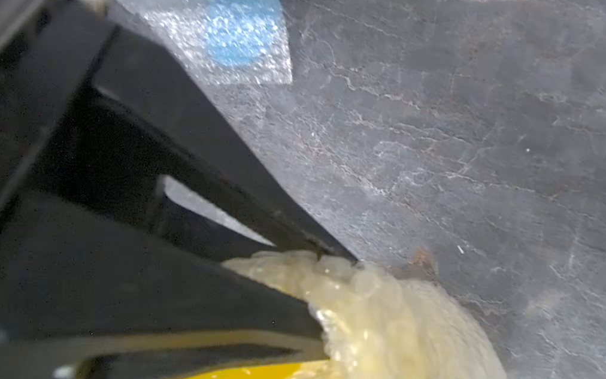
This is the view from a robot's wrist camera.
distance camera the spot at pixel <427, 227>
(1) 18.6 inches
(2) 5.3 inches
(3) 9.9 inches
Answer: 3
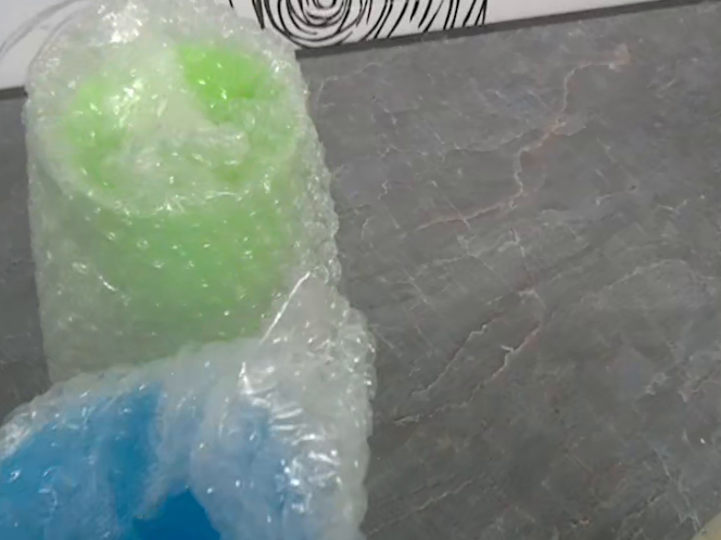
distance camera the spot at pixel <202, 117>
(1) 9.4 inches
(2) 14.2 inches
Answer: 1
